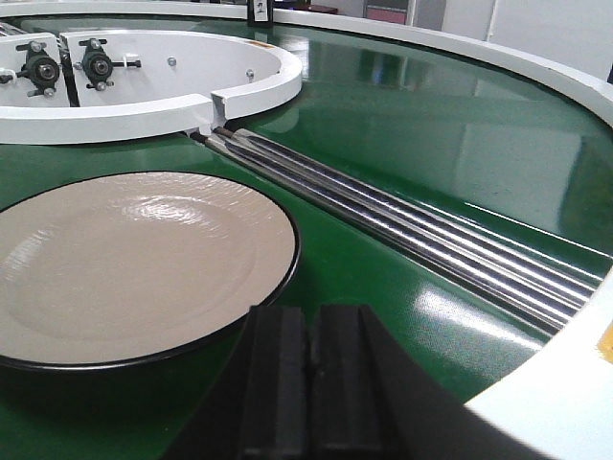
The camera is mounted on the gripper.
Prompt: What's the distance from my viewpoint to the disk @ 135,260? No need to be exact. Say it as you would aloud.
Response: Three hundred forty-four millimetres

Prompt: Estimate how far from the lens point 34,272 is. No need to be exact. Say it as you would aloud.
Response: Three hundred sixteen millimetres

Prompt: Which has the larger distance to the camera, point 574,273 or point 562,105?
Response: Point 562,105

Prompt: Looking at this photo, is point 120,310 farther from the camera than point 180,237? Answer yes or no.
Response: No

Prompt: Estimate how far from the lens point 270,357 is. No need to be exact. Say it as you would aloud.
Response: Ninety-two millimetres

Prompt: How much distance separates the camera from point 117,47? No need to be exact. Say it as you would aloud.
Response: One thousand twenty-six millimetres

